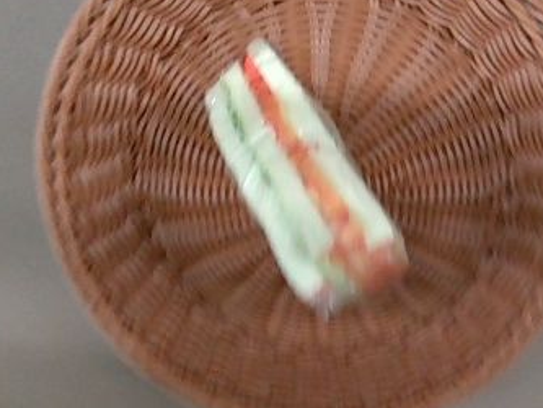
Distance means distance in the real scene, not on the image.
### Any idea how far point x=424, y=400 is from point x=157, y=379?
15.9 cm

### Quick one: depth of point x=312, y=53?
36.0 cm

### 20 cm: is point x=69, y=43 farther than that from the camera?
Yes

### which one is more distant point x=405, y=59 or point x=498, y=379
Point x=498, y=379

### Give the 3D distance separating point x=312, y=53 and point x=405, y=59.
5.1 cm

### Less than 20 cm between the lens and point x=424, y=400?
No

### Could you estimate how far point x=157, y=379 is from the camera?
37.4 cm

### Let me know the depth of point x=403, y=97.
35.7 cm

